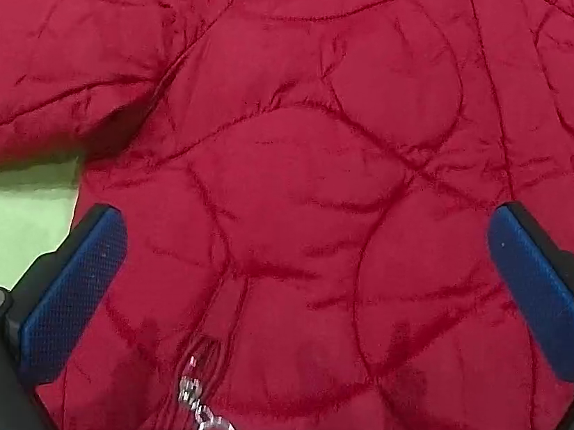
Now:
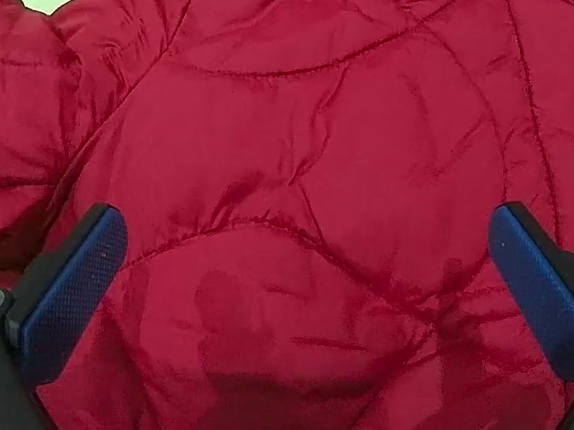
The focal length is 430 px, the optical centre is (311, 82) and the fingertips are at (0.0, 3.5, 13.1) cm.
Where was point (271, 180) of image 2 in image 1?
[308, 77]
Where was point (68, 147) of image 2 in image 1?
[168, 57]
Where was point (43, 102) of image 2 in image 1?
[151, 28]
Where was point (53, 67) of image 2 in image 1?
[153, 9]
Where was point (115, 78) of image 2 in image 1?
[198, 18]
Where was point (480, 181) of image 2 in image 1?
[444, 85]
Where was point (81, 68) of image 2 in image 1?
[175, 10]
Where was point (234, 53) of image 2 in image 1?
[279, 5]
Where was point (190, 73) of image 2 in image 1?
[250, 16]
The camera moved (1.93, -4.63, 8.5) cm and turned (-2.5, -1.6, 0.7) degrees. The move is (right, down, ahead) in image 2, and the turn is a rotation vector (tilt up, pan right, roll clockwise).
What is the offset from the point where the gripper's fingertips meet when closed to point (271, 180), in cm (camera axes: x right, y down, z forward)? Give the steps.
Same point in image 1: (308, 77)
Lens distortion: small
With the camera's turn undone = (308, 77) rotated by (2.5, 1.6, -0.7) degrees = (320, 58)
Shift in y = 58 − 180 = -122 px
Pixels from centre = 58 − 82 = -24 px
Depth = (focal length × move down − pixels from centre × move ahead) ÷ shift = (430 × (-4.63) − (-24) × 8.5) ÷ (-122) = (-1990.9 − (-204)) ÷ (-122) = -1786.9 ÷ (-122) = 14.6 cm
Right of the camera = (x − centre x) × depth ÷ focal length = (271 − 311) × 14.6 ÷ 430 = -1.4 cm
Down from the camera = (y − centre y) × depth ÷ focal length = (180 − 82) × 14.6 ÷ 430 = 3.3 cm
Offset = (right, down, depth) − fingertips = (-1.4, 3.3, 14.6) − (0.0, 3.5, 13.1) = (-1.4, -0.2, 1.5) cm
Would closing now pinch that exact spot? no
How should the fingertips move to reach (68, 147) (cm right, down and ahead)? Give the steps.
Same point in image 1: (168, 57)
Lens distortion: too large to triangulate
Depth by eye ≈ 14.5 cm
Right of the camera ≈ -9.3 cm
Down from the camera ≈ 2.5 cm
Offset = (right, down, depth) − fingertips = (-9.3, 2.5, 14.5) − (0.0, 3.5, 13.1) = (-9.3, -1.0, 1.4) cm
Would closing now pinch that exact spot? no
